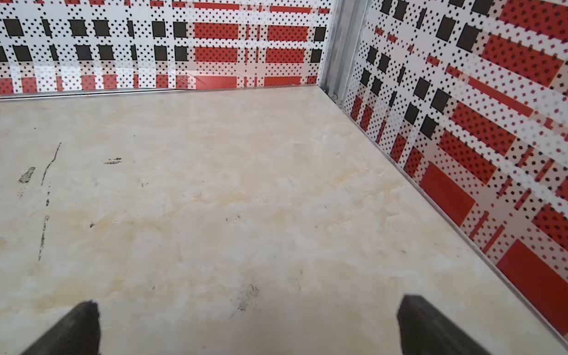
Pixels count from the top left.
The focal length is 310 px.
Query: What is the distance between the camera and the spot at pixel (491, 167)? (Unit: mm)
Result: It's about 334 mm away.
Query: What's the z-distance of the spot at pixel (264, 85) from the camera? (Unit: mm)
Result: Roughly 516 mm from the viewpoint.
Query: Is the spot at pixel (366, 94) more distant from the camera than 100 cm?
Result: no
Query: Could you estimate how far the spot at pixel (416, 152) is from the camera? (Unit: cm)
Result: Around 42.0 cm.
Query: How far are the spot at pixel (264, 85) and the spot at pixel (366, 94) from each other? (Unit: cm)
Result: They're about 16.4 cm apart.
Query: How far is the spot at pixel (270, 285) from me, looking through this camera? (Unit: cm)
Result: I'd say 23.2 cm.
